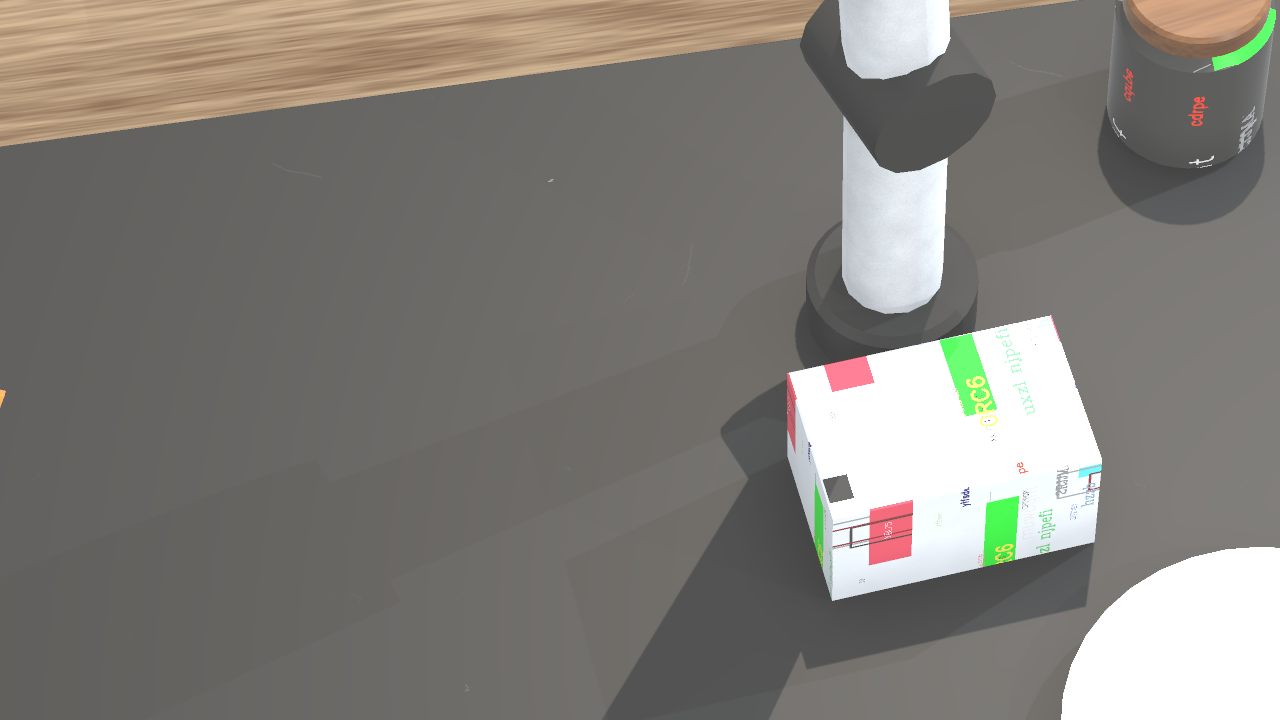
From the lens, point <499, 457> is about 2.23 m away.
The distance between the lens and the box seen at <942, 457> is 2.14 m.
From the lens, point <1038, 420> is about 2.15 m away.
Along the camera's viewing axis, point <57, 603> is 2.20 m out.
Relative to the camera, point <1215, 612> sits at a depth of 2.16 m.
